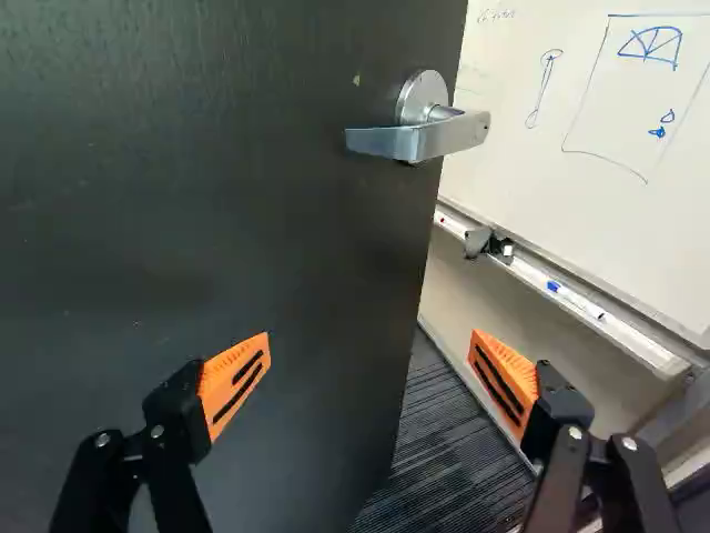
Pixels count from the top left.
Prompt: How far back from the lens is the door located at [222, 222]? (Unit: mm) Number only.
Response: 180

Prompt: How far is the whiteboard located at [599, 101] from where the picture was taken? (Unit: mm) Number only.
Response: 461

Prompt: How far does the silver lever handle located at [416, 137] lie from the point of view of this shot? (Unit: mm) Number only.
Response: 193

